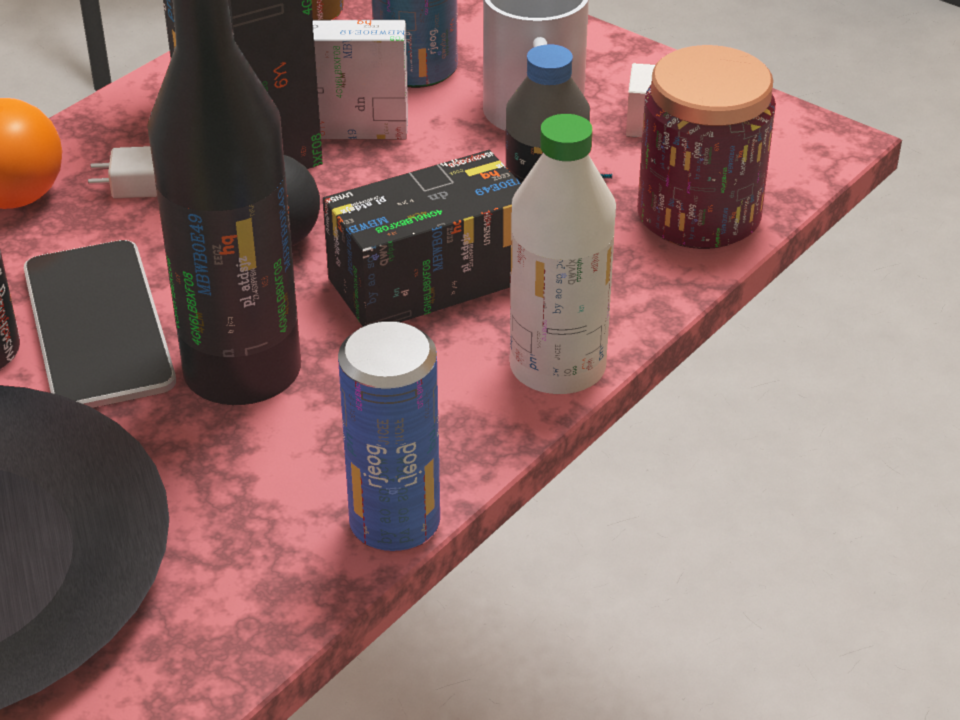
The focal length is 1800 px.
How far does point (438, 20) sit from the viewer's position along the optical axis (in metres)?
1.370

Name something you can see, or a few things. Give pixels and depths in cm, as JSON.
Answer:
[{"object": "charger", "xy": [128, 173], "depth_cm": 128.0}, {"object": "can", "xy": [391, 435], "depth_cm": 96.9}]

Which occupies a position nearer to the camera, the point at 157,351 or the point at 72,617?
the point at 72,617

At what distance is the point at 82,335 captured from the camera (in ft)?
3.829

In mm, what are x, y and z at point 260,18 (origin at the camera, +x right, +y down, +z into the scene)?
(-149, -232, 1226)

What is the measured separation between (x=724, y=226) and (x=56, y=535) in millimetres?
494

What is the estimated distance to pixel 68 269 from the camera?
1.220m

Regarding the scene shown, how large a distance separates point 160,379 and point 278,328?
89 millimetres

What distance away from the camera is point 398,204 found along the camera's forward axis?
3.849 ft

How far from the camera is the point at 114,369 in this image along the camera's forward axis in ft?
3.746

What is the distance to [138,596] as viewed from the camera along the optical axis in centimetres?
98.2

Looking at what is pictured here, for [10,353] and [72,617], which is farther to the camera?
[10,353]

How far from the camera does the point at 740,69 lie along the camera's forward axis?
3.964 feet

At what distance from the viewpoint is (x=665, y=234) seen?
1.246 m

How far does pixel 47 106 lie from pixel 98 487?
5.856 feet

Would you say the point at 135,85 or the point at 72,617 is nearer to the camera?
the point at 72,617

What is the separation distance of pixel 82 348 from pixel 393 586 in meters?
0.285

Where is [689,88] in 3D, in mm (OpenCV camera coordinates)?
(138, -179, 1190)
